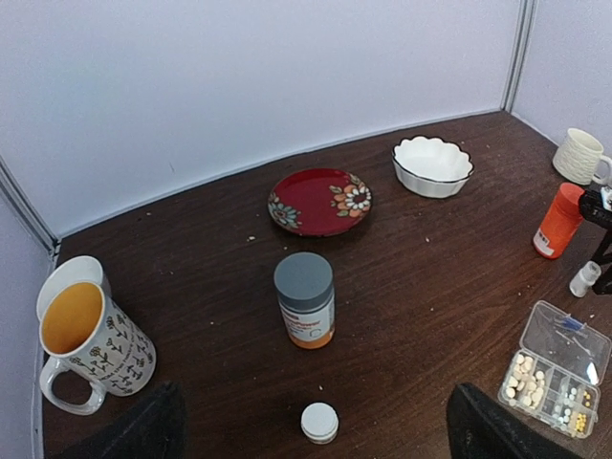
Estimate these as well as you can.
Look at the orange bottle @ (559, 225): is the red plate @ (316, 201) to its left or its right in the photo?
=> Left
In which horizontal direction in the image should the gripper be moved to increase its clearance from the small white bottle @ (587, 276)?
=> Left
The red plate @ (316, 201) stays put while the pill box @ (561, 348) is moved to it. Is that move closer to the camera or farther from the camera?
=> Farther
